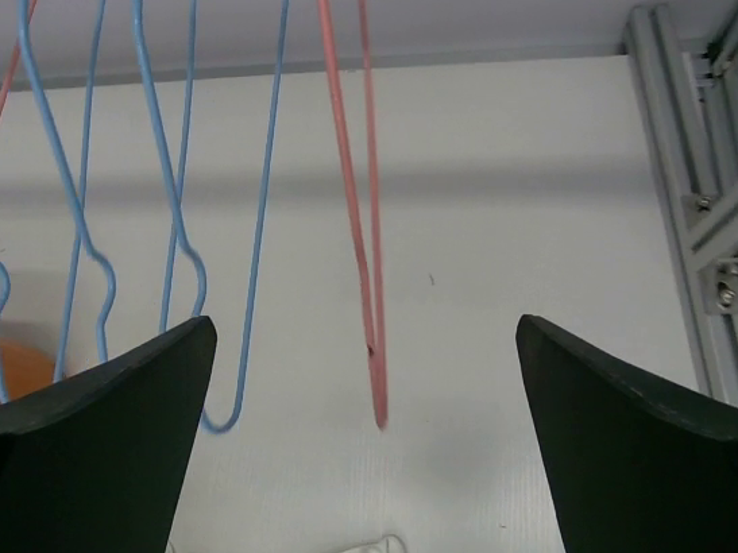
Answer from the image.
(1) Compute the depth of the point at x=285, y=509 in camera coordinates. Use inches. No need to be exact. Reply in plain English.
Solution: The depth of the point at x=285, y=509 is 20 inches.
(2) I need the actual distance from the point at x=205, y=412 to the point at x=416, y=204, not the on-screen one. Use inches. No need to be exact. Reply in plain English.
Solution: The direct distance between the point at x=205, y=412 and the point at x=416, y=204 works out to 13 inches.
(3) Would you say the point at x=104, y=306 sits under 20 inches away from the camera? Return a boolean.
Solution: false
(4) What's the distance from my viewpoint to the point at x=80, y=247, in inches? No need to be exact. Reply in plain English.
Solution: From the lens, the point at x=80, y=247 is about 26 inches away.
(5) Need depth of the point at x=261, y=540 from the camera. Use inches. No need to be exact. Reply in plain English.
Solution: Looking through the camera, the point at x=261, y=540 is about 20 inches away.
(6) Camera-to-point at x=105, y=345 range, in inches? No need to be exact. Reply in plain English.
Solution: The point at x=105, y=345 sits 23 inches from the camera.
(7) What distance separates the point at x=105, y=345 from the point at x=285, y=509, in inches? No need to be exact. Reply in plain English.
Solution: The Euclidean distance from the point at x=105, y=345 to the point at x=285, y=509 measures 11 inches.
